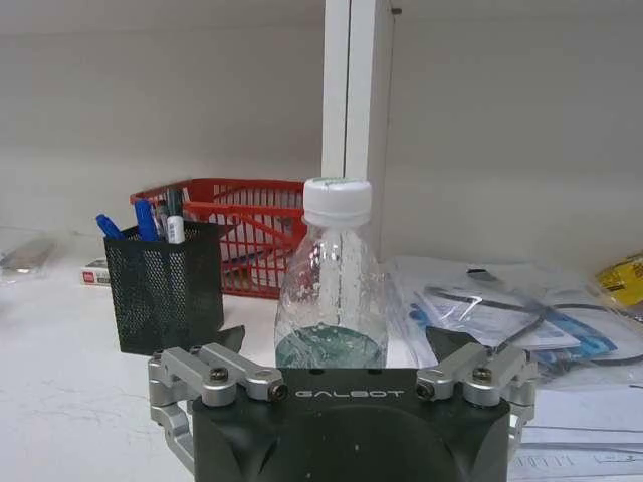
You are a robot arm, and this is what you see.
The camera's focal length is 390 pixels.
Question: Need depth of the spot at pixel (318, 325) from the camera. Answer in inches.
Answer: 6.8

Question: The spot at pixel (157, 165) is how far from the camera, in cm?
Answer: 63.0

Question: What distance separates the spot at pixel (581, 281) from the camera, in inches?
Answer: 18.2

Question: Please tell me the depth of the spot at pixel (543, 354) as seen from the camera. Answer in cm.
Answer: 31.6

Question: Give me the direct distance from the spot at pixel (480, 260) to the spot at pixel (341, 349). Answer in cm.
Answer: 45.0

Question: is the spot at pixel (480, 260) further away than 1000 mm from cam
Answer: No.

